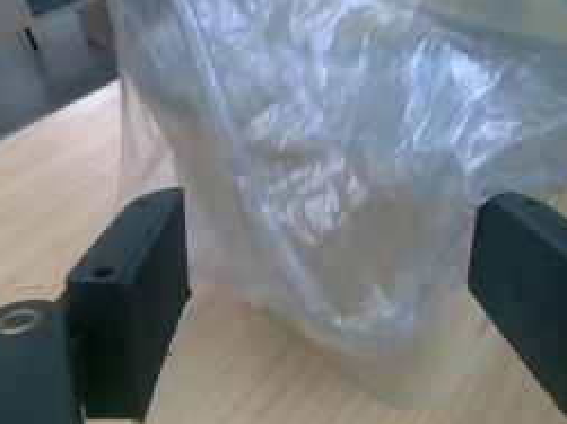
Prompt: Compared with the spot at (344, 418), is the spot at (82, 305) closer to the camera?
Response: Yes.

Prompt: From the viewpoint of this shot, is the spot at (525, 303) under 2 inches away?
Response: No.

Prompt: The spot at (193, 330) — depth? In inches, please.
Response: 10.7 inches.

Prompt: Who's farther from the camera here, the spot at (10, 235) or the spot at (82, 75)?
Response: The spot at (82, 75).

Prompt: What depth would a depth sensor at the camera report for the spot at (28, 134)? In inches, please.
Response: 17.0 inches.

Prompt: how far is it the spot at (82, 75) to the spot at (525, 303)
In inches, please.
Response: 76.7 inches.

